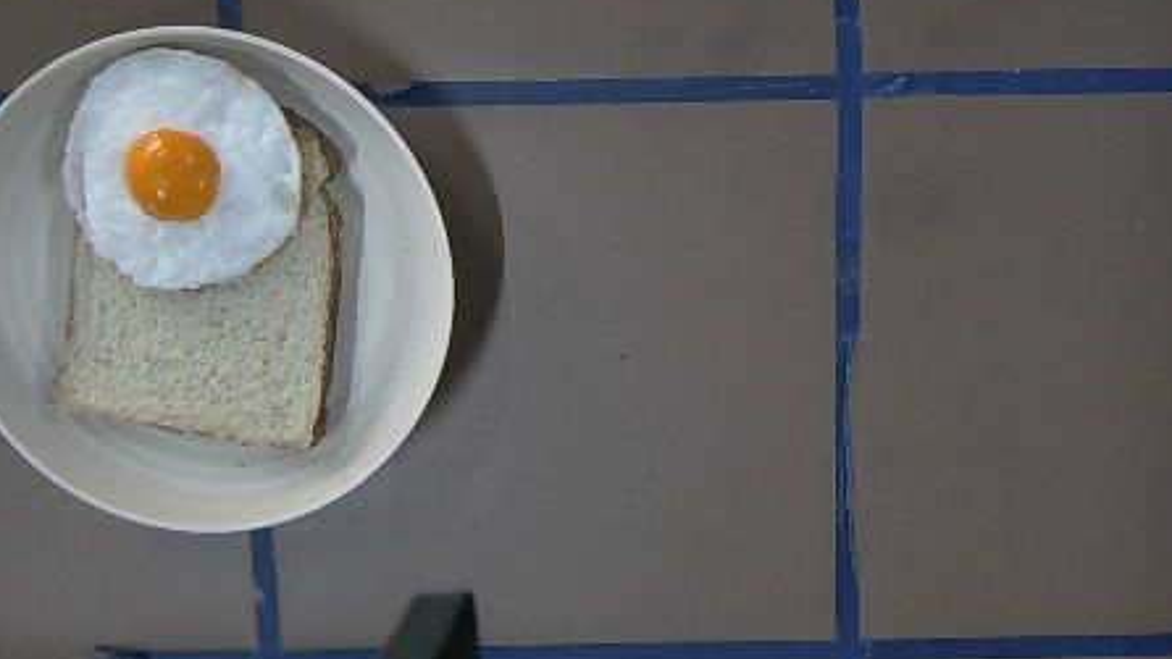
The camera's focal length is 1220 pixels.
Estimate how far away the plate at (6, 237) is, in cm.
48.2
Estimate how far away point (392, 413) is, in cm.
48.3
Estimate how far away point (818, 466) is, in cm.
50.6
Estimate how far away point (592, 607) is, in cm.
51.4
